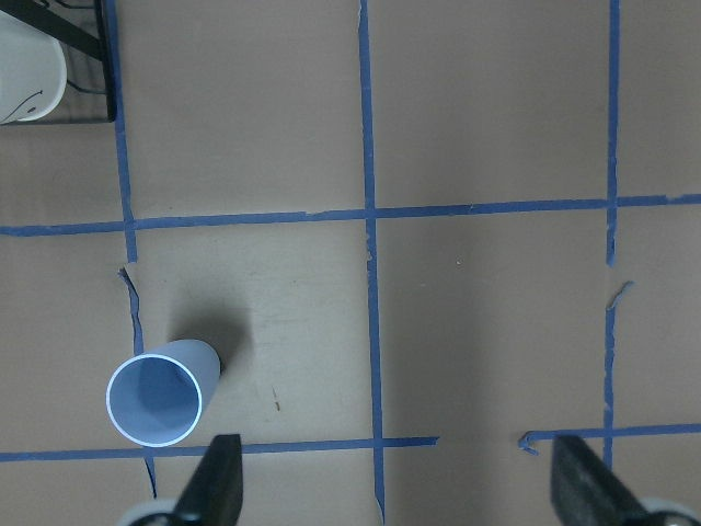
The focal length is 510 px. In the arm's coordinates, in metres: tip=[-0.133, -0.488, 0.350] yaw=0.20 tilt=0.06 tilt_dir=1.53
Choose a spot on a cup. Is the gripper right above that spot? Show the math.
Cup: at (158, 397)
Where the gripper would land: (364, 301)
Offset right in the picture ~ -0.201 m
Offset up in the picture ~ -0.087 m
Picture right, in the arm's axes = (cos(yaw), sin(yaw)) = (cos(0.20), sin(0.20)) = (0.980, 0.199)
Picture up, in the arm's axes = (-sin(yaw), cos(yaw)) = (-0.199, 0.980)
Move = offset right * picture right + offset up * picture up = -0.201 * (0.980, 0.199) + (-0.087) * (-0.199, 0.980) = (-0.180, -0.125) m
Goal = tip + move = (-0.133, -0.488) + (-0.180, -0.125) = (-0.313, -0.613) m
Length of the move = sqrt((-0.180)**2 + (-0.125)**2) = 0.219 m
Lined up (within 0.02 m)? 0.219 >= 0.02, so no
